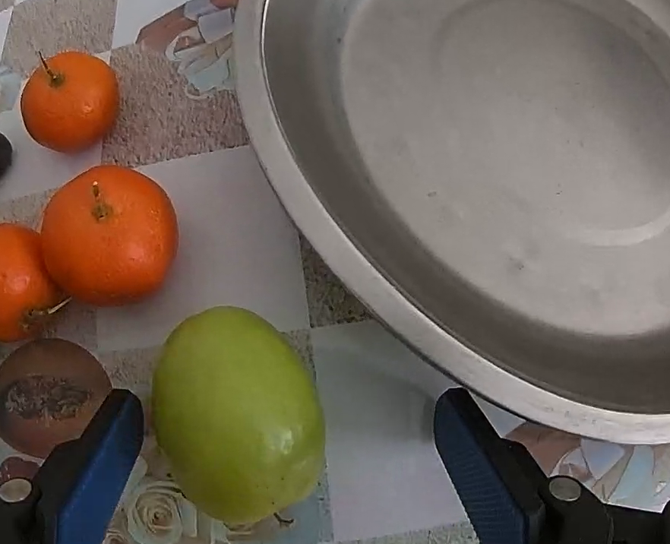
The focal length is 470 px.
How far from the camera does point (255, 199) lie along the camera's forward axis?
5.57 inches

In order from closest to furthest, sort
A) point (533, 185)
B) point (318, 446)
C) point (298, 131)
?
point (318, 446) < point (298, 131) < point (533, 185)

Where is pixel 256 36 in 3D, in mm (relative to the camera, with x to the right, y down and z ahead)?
(-21, -67, 119)

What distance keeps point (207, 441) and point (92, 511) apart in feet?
0.10

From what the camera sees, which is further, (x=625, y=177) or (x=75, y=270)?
(x=625, y=177)

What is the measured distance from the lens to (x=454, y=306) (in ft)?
0.40

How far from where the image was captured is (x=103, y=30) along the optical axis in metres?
0.16

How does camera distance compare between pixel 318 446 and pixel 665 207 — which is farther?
pixel 665 207

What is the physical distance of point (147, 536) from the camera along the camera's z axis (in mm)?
113

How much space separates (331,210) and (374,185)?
36mm

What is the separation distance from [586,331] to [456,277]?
45 mm

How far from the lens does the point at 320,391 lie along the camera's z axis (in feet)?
0.41

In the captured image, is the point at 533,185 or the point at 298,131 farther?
the point at 533,185

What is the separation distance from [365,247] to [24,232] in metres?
0.10

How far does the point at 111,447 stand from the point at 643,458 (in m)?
0.15

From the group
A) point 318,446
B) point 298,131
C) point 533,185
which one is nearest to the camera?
point 318,446

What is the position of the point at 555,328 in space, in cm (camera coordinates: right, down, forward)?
(6.5, 1.6, 12.6)

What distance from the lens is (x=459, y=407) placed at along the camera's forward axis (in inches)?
4.07

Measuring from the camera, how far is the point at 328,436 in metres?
0.12

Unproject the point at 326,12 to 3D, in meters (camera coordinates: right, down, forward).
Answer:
(-0.001, -0.092, 0.148)

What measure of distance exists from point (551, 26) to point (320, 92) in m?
0.11

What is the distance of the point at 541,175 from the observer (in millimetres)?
140

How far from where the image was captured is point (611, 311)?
12.7 cm
